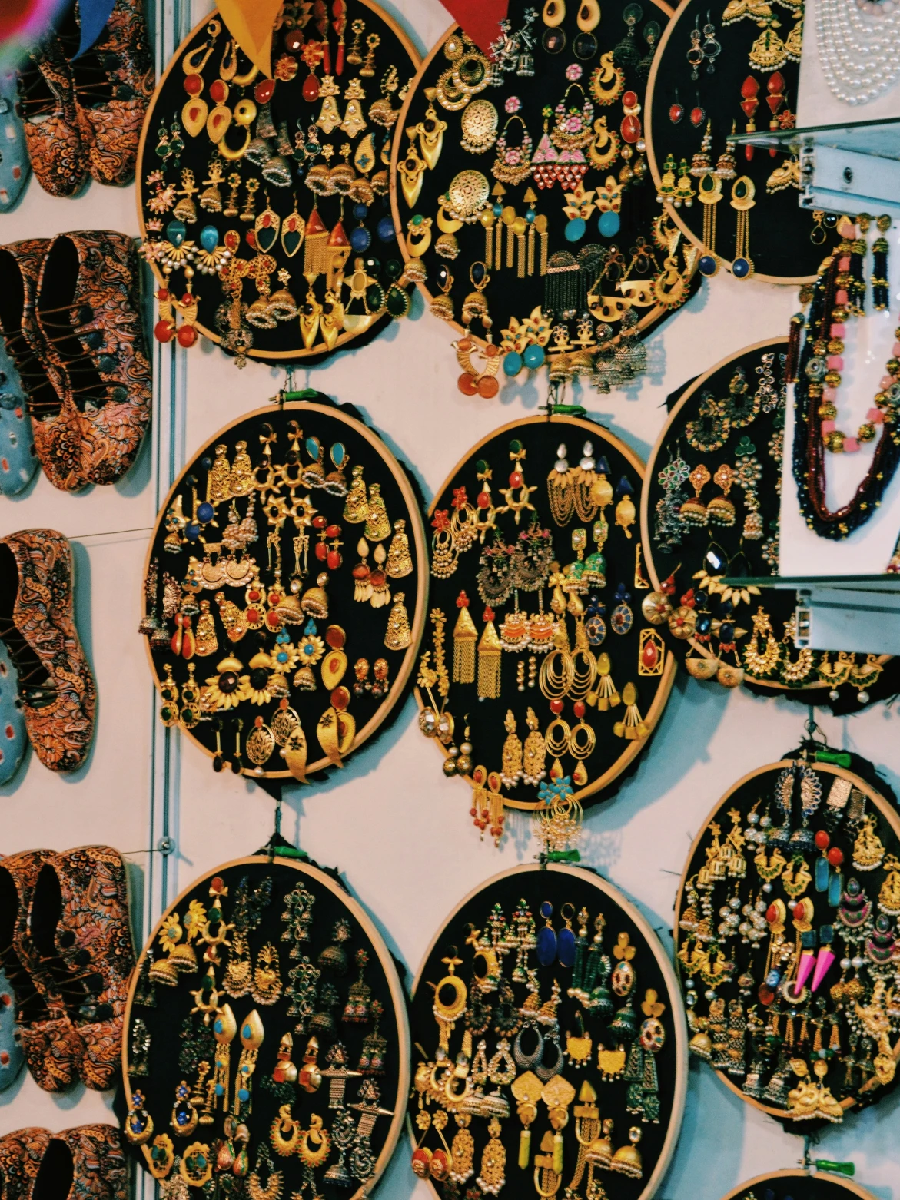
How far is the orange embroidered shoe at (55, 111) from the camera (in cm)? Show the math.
Edge pixels: (38, 50), (69, 196)
Physical size across the view: about 24.4 cm
Apparent size = sqrt((69 - 38)^2 + (196 - 50)^2) = 149 px
Focal length: about 1840 px
Distance from the camera = focal length * physical size / apparent size = 1840 * 24.4 / 149 = 301.3 cm
